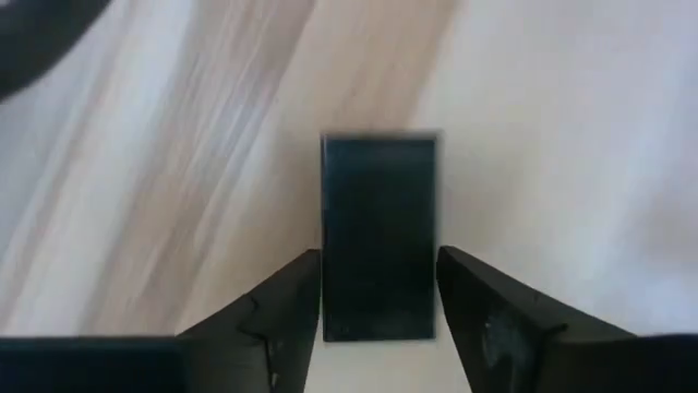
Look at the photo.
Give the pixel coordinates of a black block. column 380, row 235
